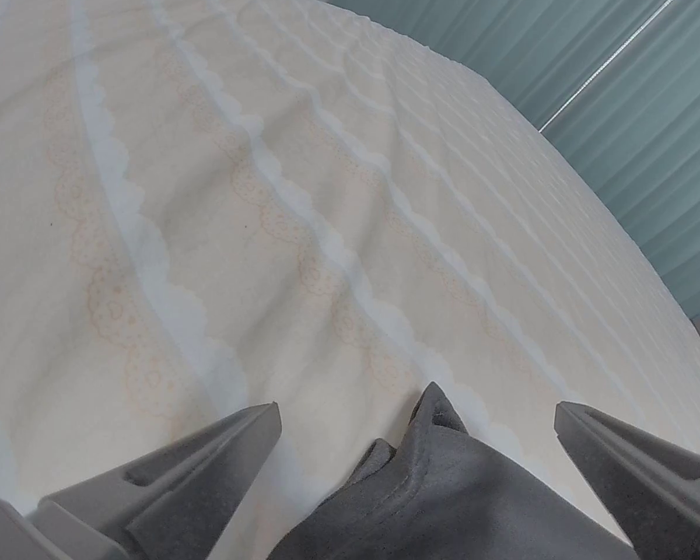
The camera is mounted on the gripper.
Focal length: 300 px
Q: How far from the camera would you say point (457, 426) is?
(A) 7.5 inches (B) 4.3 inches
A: (B) 4.3 inches
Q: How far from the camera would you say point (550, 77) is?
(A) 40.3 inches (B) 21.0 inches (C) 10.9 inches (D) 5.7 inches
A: (A) 40.3 inches
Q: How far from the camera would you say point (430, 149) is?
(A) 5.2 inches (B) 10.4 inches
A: (B) 10.4 inches
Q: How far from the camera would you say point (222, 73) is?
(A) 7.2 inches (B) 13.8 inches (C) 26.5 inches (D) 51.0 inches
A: (A) 7.2 inches
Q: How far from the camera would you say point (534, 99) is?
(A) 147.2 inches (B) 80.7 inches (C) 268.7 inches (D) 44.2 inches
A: (D) 44.2 inches
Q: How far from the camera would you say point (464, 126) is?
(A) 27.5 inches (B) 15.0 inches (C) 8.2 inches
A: (B) 15.0 inches
